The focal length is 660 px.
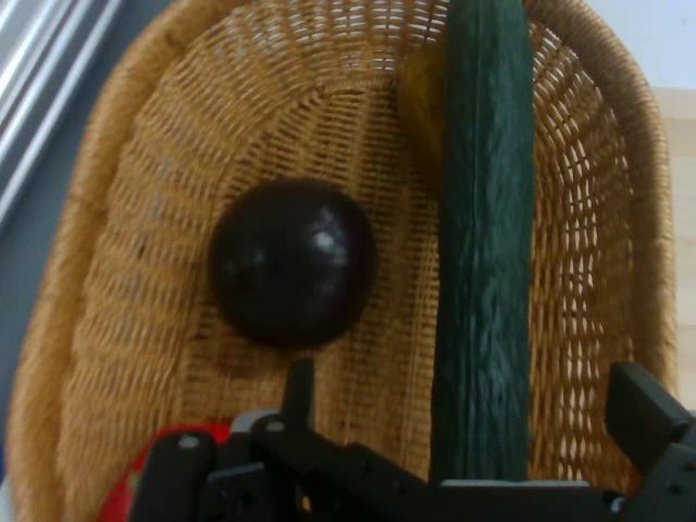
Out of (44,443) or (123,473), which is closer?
(44,443)

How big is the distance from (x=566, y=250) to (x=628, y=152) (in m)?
0.056

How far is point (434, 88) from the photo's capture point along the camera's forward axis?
0.320 metres

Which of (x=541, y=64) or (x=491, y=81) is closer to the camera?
(x=491, y=81)

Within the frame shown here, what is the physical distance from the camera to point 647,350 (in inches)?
10.52

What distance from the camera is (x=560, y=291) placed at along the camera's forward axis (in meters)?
0.328

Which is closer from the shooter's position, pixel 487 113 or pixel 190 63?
pixel 487 113

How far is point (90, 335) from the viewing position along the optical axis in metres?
0.303

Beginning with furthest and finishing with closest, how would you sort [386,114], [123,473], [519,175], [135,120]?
[386,114] → [135,120] → [123,473] → [519,175]

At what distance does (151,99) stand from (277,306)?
0.133m

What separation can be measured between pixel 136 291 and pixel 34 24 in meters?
0.190

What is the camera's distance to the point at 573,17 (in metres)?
0.321

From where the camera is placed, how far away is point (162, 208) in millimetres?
345

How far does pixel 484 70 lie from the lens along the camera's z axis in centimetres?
27.5

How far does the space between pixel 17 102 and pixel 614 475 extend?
370mm

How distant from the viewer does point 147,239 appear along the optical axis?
0.337m

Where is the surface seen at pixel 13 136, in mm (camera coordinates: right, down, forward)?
(-195, -72, 386)

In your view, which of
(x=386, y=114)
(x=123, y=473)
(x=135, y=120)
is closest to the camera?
(x=123, y=473)

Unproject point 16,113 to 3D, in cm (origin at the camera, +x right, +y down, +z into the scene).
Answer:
(-19.4, -8.6, 38.8)

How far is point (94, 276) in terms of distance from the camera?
1.002 feet

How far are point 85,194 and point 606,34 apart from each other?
9.88 inches

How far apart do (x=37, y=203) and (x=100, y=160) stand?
108mm

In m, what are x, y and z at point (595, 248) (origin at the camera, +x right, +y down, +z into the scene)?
(0.117, -0.006, 0.314)
